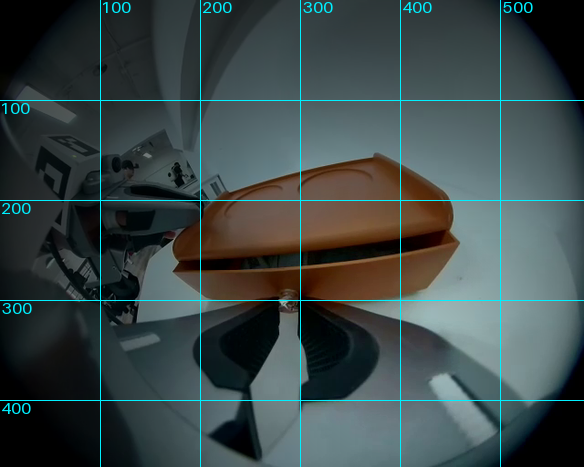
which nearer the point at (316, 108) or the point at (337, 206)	The point at (337, 206).
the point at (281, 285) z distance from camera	108 mm.
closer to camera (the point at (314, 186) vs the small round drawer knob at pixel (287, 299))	The small round drawer knob at pixel (287, 299).
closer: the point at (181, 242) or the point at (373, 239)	The point at (373, 239).
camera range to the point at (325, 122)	331 mm.
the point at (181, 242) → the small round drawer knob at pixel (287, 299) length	133 mm.
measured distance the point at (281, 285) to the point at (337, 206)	82 mm.
